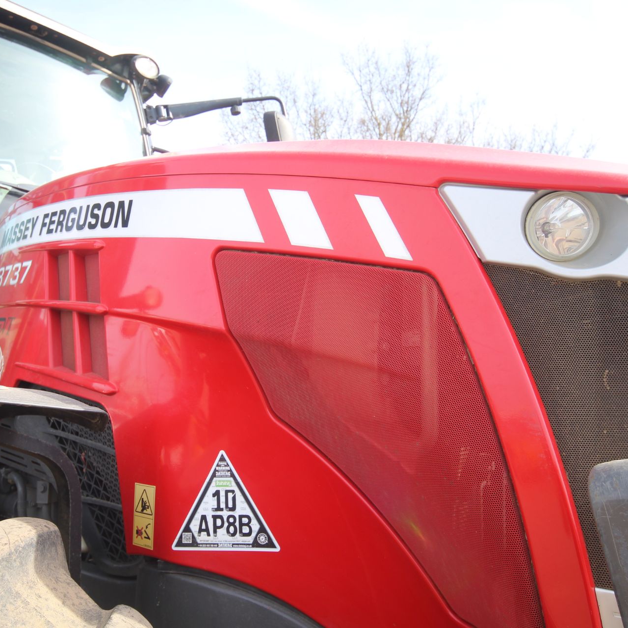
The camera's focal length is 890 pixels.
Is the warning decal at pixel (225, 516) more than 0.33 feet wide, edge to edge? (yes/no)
yes

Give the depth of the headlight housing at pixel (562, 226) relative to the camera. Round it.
approx. 5 feet

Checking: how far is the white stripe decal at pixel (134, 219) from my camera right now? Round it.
approx. 6 feet

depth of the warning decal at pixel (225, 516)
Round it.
approx. 5 feet

